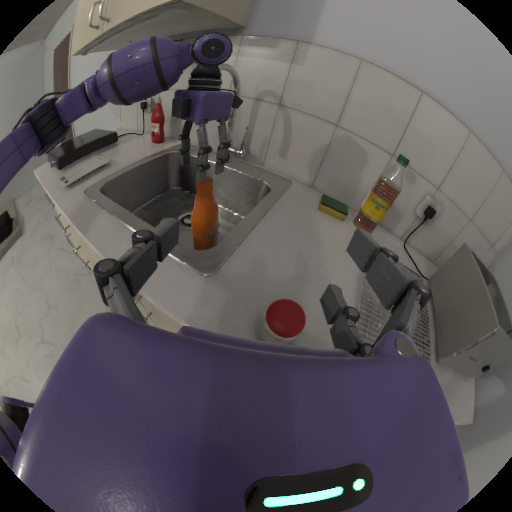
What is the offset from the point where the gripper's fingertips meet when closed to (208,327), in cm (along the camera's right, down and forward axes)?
(-7.9, 11.8, 14.2)

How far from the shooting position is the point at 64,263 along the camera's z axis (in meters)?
1.113

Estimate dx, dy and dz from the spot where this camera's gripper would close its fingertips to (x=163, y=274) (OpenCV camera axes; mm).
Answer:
(-173, 38, 183)

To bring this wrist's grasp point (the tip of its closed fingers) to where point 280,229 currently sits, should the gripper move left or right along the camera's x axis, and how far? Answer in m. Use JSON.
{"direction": "right", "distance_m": 0.056}

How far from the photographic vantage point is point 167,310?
0.953 ft

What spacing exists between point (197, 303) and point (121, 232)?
0.250 meters

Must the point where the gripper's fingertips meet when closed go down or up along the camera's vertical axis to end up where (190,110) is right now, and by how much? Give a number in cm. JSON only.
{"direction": "up", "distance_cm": 25.0}

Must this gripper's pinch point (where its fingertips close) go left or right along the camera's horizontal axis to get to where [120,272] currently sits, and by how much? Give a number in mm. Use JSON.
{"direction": "left", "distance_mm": 70}

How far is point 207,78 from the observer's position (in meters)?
0.228

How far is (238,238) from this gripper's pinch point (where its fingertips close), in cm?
28.1

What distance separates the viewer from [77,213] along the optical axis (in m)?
0.369

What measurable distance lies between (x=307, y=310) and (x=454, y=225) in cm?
68.3

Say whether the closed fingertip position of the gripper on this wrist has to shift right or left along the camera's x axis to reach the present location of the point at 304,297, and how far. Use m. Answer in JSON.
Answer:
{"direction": "right", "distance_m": 0.089}

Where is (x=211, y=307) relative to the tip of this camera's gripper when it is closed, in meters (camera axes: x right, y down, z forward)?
(-0.078, 0.090, 0.166)

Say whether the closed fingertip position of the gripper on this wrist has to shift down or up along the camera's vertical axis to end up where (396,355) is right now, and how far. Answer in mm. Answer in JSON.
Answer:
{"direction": "down", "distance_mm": 30}

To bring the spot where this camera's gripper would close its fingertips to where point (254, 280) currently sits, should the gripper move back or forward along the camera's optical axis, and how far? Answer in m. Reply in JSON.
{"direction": "forward", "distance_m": 0.219}

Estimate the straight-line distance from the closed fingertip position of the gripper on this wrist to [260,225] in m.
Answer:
0.333

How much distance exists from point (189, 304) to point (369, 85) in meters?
0.735

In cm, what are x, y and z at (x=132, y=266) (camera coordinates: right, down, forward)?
(-6.1, 0.5, 8.3)

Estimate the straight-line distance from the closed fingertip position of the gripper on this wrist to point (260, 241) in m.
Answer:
0.291
